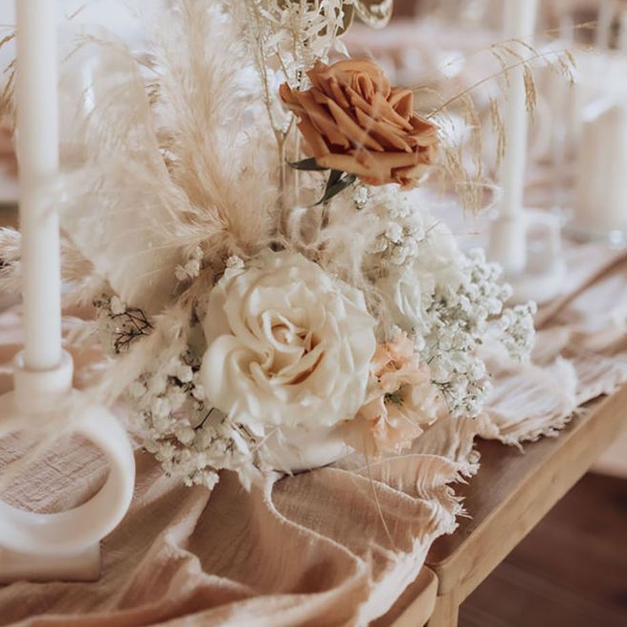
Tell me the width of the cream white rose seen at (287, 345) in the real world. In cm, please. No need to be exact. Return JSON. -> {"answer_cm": 9}
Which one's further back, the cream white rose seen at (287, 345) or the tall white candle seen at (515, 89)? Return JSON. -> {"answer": "tall white candle"}
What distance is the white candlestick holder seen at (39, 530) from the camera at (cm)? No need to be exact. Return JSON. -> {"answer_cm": 83}
